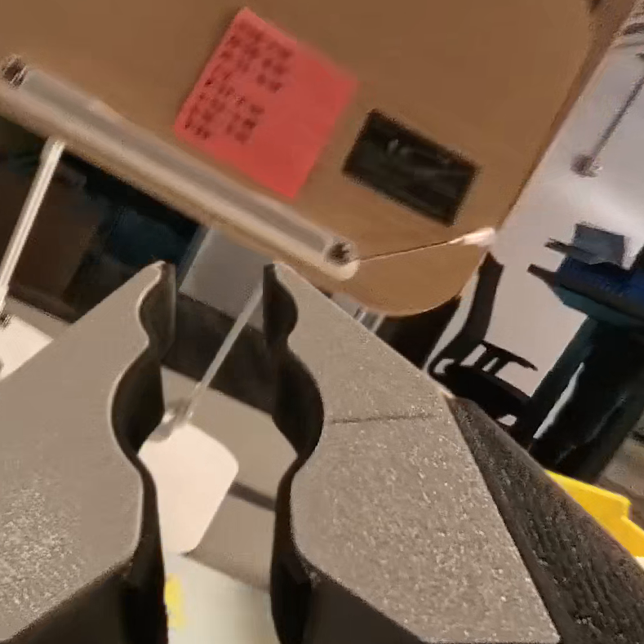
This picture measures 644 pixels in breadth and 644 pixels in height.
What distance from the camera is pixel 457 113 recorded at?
0.39 m

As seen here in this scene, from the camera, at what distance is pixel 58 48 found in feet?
1.09

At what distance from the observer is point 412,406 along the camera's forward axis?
9.7cm

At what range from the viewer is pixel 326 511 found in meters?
0.08

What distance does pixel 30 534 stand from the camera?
0.230 feet
